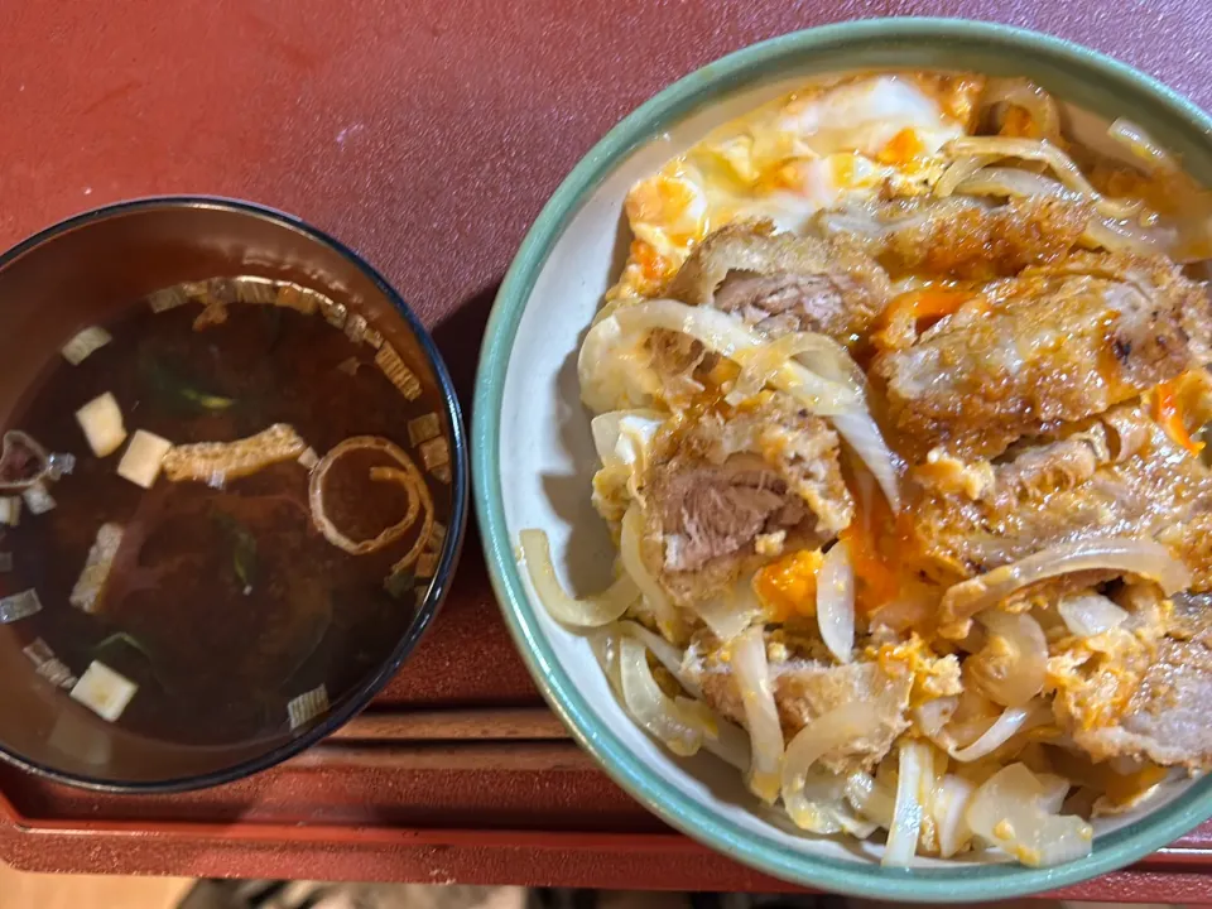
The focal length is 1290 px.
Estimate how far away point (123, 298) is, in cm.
31.0
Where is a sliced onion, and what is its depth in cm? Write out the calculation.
Position in the image: (703, 330)
Endpoints: (587, 335), (862, 403)
Span in pixels = √((862 - 587)² + (403 - 335)²) = 283 px
Real span ≈ 5.6 cm
Distance from the camera = focal length × real span / span in pixels = 1290 × 5.6 / 283 = 25.5 cm
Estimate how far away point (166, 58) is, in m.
0.325
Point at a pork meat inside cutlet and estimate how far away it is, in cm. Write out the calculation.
Position in the image: (784, 283)
Endpoints: (683, 265), (888, 298)
Span in pixels = √((888 - 683)² + (298 - 265)²) = 208 px
Real span ≈ 4.1 cm
Distance from the camera = focal length × real span / span in pixels = 1290 × 4.1 / 208 = 25.4 cm
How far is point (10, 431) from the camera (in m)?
0.305
